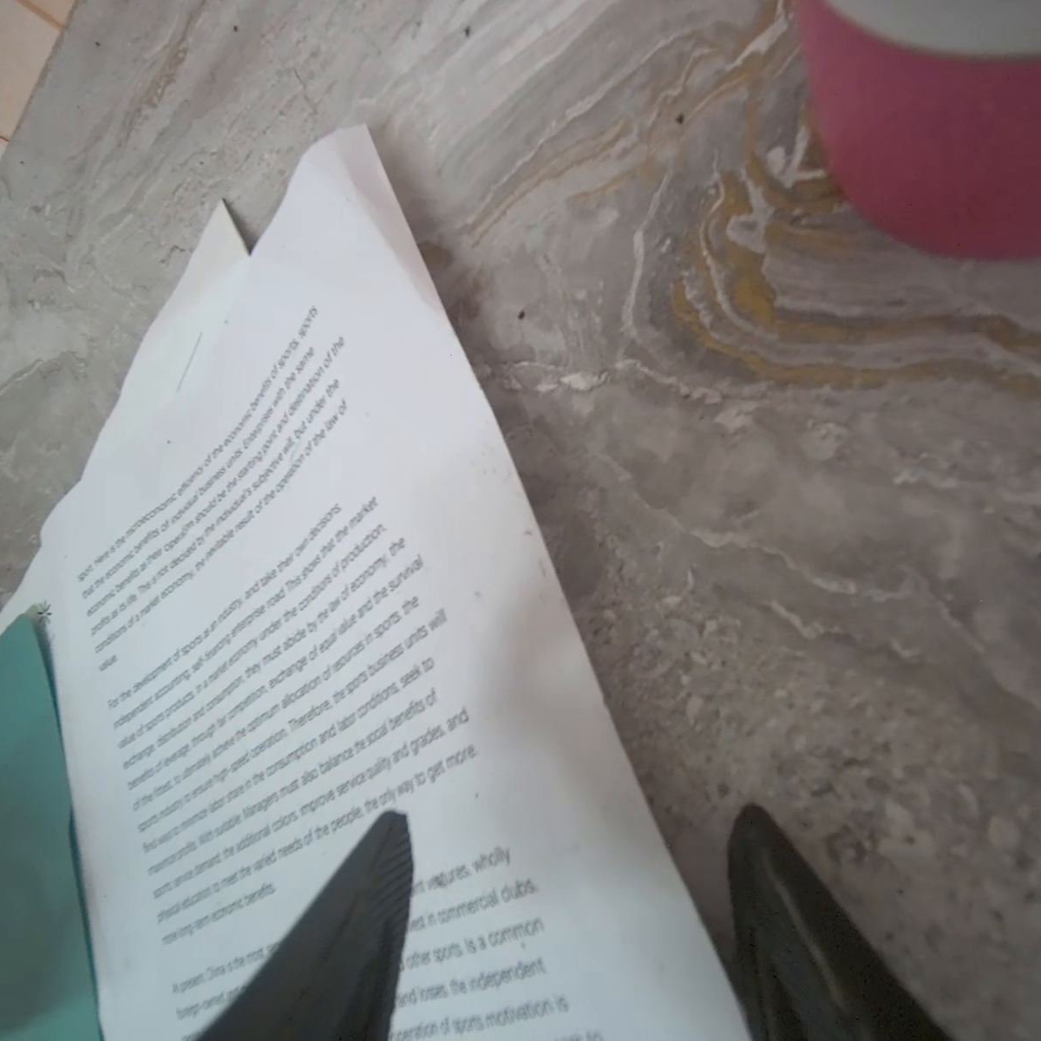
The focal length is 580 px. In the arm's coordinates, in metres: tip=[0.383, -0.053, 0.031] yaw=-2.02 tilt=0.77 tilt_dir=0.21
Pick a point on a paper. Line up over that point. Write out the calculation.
Paper: at (314, 631)
Where the gripper would land: (607, 807)
Gap right in the image: about -0.081 m
Gap up in the image: about 0.028 m
Image right, in the arm's axes = (cos(yaw), sin(yaw)) = (cos(-2.02), sin(-2.02)) = (-0.434, -0.901)
Image up, in the arm's axes = (-sin(yaw), cos(yaw)) = (0.901, -0.434)
Move = gap right * image right + gap up * image up = -0.081 * (-0.434, -0.901) + 0.028 * (0.901, -0.434) = (0.060, 0.061) m
Goal = tip + move = (0.383, -0.053) + (0.060, 0.061) = (0.443, 0.008) m
Length of the move = sqrt(0.060^2 + 0.061^2) = 0.086 m
Lined up before moving (within 0.02 m)? 0.086 >= 0.02, so no
